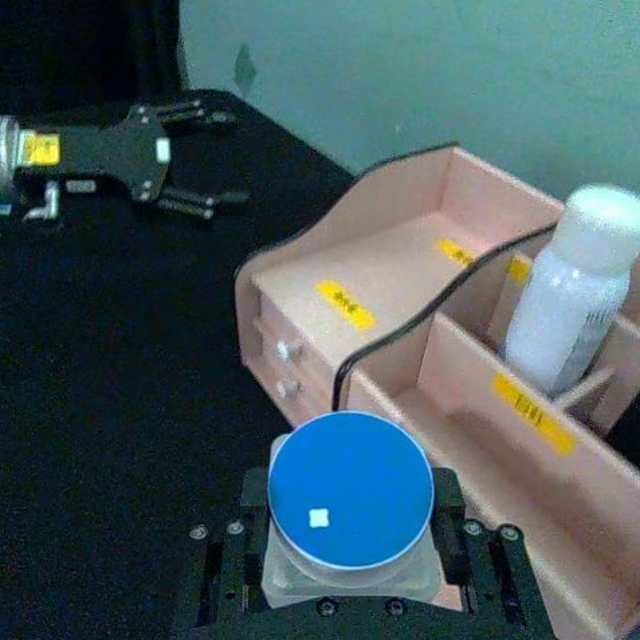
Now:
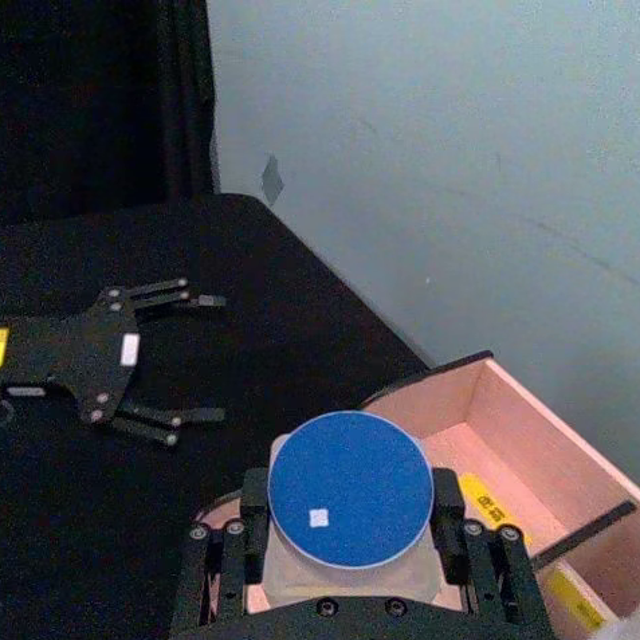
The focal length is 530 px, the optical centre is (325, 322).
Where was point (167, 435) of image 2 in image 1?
[203, 211]
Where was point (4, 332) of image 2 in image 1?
[55, 137]
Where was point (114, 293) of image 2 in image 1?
[142, 109]
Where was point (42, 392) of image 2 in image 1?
[93, 187]
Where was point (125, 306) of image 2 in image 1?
[153, 119]
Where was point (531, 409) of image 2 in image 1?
[491, 176]
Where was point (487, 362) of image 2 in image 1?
[455, 151]
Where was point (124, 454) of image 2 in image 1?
[150, 277]
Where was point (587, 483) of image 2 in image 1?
[535, 220]
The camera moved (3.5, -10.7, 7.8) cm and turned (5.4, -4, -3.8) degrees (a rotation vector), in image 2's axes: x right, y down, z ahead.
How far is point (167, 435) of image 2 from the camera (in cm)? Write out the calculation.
In image 1: (203, 211)
Lens distortion: small
Corrected for the turn = (203, 211) rotated by (-5.4, 4, 3.8) degrees = (249, 257)
Shift in y = 257 - 435 = -178 px
Pixels from centre = 257 - 322 = -65 px
Depth = (focal length * move down - pixels from centre * move ahead) / shift = (530 * (-10.7) - (-65) * 7.8) / (-178) = (-5671 - (-507)) / (-178) = -5164 / (-178) = 29.0 cm
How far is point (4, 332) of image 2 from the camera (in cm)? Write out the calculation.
In image 1: (55, 137)
Lens distortion: small
Corrected for the turn = (55, 137) rotated by (-5.4, 4, 3.8) degrees = (117, 181)
Shift in y = 181 - 332 = -151 px
Pixels from centre = 181 - 322 = -141 px
Depth = (focal length * move down - pixels from centre * move ahead) / shift = (530 * (-10.7) - (-141) * 7.8) / (-151) = (-5671 - (-1099.8)) / (-151) = -4571.2 / (-151) = 30.3 cm
